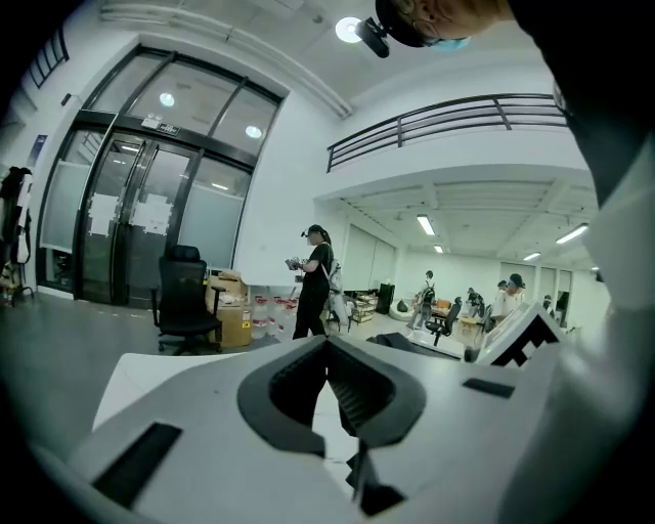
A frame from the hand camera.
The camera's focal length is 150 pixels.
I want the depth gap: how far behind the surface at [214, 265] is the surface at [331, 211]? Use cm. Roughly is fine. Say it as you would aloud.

one hundred fourteen centimetres

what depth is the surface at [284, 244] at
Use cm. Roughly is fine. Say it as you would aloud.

two hundred sixty-three centimetres

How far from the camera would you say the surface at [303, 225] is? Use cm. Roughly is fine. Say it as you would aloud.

two hundred eighty-six centimetres

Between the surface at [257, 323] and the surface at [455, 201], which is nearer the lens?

the surface at [257, 323]

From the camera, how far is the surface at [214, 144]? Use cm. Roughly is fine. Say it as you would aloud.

one hundred seventy-eight centimetres

